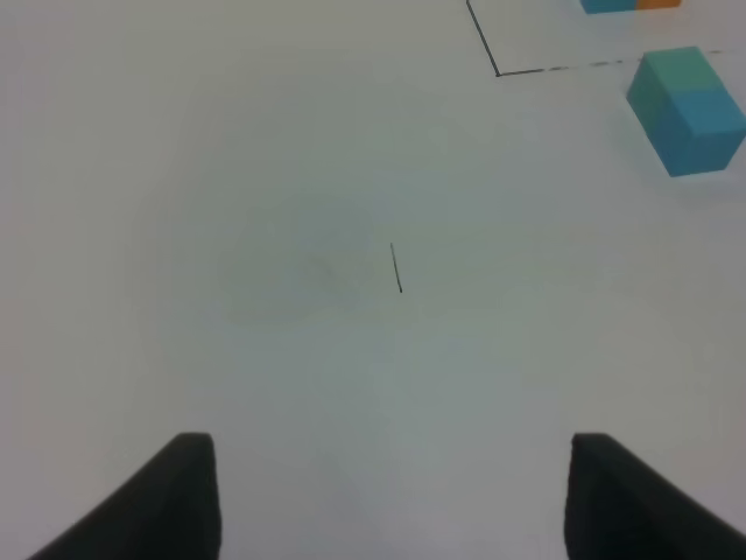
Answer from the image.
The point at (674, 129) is 2.3 cm above the tabletop.
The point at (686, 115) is 3.5 cm above the tabletop.
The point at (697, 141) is 2.9 cm above the tabletop.
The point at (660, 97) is 2.7 cm above the tabletop.
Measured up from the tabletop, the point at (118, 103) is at 0.0 cm.
